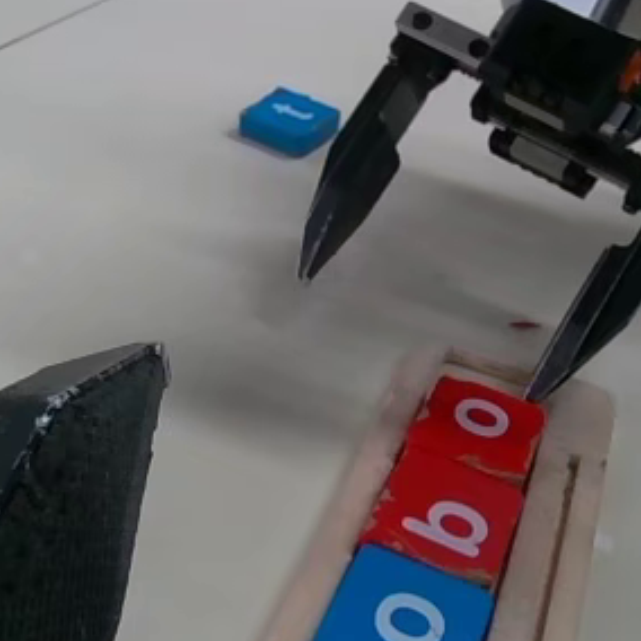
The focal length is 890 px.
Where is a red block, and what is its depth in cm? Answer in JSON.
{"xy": [443, 513], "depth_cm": 21.7}
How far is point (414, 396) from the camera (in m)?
0.26
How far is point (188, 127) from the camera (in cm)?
36.0
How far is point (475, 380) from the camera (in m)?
0.27
